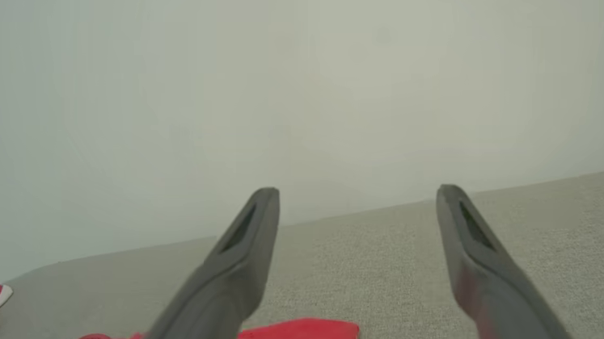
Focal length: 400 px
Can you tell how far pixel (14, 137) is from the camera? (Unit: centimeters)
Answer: Around 82.6 cm.
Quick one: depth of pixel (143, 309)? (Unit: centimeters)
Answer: Depth: 41.5 cm.
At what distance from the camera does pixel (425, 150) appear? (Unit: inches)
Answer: It's roughly 24.4 in from the lens.
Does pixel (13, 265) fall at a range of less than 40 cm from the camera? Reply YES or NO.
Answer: NO
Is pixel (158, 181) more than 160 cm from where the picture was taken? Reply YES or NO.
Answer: NO
